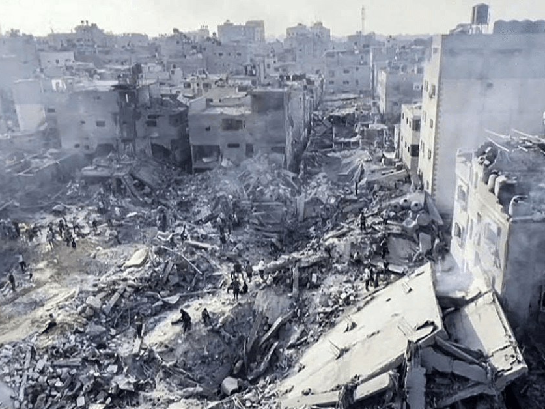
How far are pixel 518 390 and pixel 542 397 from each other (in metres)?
0.67

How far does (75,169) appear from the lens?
44184 mm

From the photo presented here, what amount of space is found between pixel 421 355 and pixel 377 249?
11080 millimetres

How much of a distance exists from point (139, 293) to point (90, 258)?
20.2 ft

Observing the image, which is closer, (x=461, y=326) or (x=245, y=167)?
(x=461, y=326)

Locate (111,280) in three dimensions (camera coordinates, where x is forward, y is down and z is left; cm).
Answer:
(2487, 366, 777)

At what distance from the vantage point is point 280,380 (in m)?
18.9

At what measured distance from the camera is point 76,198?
3853 cm

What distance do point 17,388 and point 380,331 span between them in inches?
508

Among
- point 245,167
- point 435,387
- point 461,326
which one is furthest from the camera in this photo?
point 245,167

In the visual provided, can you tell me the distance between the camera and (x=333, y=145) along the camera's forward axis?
160 feet

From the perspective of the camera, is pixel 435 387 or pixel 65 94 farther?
pixel 65 94

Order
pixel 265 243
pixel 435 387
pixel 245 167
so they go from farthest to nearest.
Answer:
1. pixel 245 167
2. pixel 265 243
3. pixel 435 387

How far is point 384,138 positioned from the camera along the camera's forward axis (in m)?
47.3

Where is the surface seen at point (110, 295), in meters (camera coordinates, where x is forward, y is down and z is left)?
(23.64, 4.17, 7.45)

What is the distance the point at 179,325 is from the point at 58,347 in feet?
15.6

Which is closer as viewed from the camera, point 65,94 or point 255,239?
point 255,239

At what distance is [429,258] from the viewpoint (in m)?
26.0

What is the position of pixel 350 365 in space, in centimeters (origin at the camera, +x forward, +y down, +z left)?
(1731, 537, -260)

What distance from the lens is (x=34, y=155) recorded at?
4571 cm

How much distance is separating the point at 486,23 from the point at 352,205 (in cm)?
1563

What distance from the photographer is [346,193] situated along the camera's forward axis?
36.0 metres

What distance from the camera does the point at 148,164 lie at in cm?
4255
